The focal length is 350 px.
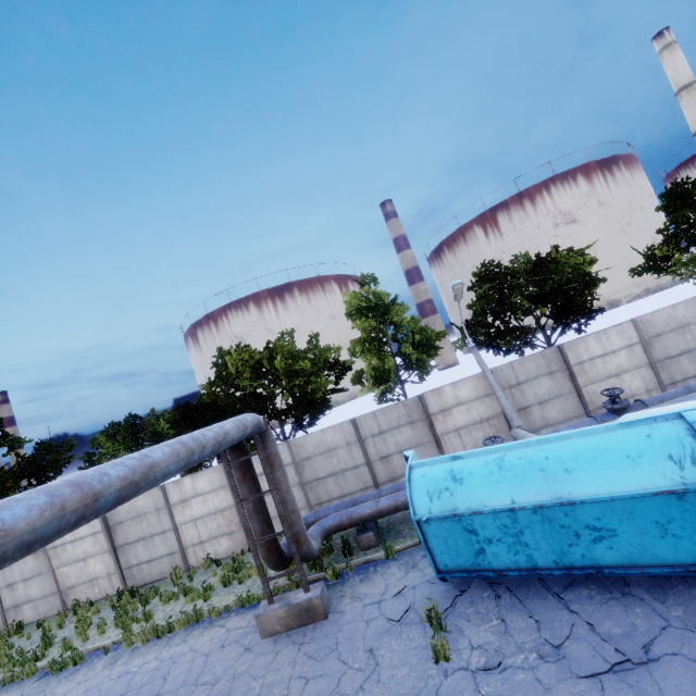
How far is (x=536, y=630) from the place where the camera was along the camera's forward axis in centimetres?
614

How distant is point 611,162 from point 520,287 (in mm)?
82208

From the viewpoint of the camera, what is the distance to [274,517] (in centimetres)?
1441

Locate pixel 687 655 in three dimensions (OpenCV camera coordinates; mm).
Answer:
(4856, 4390, 4973)

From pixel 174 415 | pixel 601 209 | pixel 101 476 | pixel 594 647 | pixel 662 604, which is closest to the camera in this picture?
pixel 101 476

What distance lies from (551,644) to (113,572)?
55.1ft

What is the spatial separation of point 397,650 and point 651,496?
5.38 metres

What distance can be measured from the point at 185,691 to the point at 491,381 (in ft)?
41.0

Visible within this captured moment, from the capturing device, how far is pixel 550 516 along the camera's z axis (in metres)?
6.38

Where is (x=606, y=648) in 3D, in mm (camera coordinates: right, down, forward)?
(3983, 4638, 5367)

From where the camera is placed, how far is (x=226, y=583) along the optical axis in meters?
12.0

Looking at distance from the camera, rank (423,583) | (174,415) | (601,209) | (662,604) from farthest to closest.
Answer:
(601,209)
(174,415)
(423,583)
(662,604)

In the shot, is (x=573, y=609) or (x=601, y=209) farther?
(x=601, y=209)

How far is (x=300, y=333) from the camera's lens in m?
79.8

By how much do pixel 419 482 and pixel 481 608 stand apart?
2.62m

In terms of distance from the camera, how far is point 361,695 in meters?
6.17

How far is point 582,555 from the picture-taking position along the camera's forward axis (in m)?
6.26

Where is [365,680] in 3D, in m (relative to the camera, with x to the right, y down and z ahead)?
(0.33, 6.15, 6.44)

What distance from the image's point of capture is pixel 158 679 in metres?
8.55

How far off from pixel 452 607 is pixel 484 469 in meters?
3.05

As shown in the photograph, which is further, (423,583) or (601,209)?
(601,209)

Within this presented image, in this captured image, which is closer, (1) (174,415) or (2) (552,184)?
(1) (174,415)

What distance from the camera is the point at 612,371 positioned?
13.5 metres
